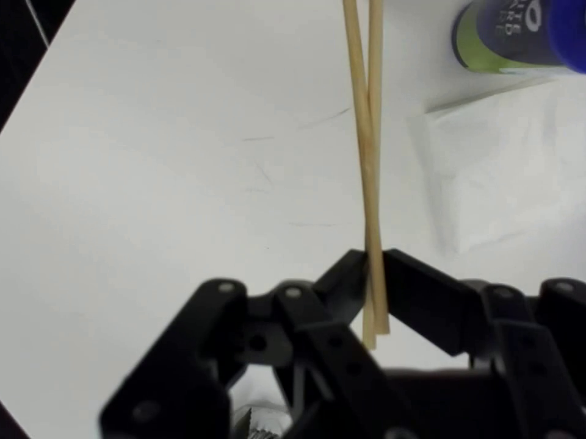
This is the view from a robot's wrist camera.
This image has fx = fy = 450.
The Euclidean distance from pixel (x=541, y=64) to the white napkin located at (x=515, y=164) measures 11.1 cm.
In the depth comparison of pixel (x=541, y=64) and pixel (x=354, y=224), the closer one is pixel (x=541, y=64).
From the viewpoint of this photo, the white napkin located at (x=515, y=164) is 33.5 cm away.
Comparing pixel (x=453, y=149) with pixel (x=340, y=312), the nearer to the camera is pixel (x=340, y=312).
